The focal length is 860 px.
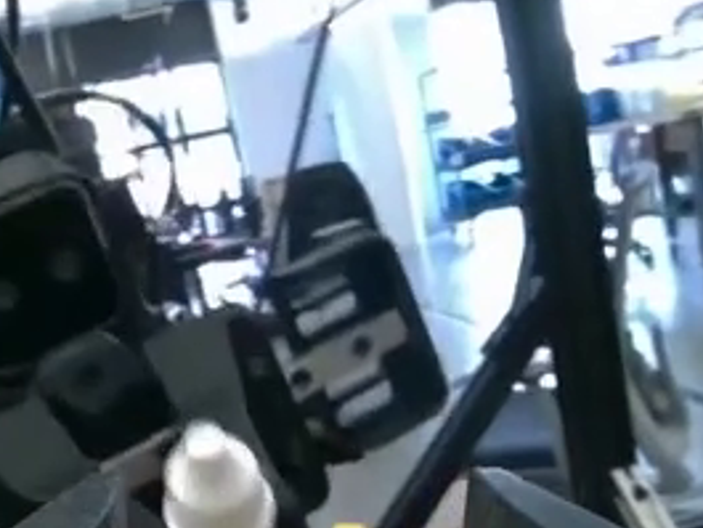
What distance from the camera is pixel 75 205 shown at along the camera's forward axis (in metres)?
0.220

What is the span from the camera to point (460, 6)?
5.188m

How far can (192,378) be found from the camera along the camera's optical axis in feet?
0.664

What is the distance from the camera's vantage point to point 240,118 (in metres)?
5.179

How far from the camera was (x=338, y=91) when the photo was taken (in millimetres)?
5157

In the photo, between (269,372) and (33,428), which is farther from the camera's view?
(269,372)

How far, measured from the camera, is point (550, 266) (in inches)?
20.81

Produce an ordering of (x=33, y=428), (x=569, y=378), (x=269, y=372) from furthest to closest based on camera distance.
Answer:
(x=569, y=378) → (x=269, y=372) → (x=33, y=428)

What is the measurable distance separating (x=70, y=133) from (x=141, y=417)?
8.6 cm

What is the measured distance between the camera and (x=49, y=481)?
18.2cm

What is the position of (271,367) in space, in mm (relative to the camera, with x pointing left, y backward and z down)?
(20, -214, 26)

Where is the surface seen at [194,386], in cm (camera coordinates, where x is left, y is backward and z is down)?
(3.8, -20.2, 2.9)

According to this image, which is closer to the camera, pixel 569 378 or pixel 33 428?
pixel 33 428

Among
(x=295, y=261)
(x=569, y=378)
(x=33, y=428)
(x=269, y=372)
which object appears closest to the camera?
(x=33, y=428)

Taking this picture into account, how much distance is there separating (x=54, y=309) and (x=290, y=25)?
527.2 cm

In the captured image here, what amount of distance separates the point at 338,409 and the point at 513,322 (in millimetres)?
316

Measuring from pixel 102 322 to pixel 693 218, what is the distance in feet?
14.666

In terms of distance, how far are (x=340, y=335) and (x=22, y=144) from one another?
10.3 centimetres

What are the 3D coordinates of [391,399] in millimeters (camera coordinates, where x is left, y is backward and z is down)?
(-10, -237, 37)

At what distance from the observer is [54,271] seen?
0.215m

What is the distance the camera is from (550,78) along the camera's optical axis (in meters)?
0.516

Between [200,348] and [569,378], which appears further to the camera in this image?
[569,378]

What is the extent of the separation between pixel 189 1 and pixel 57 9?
785 millimetres
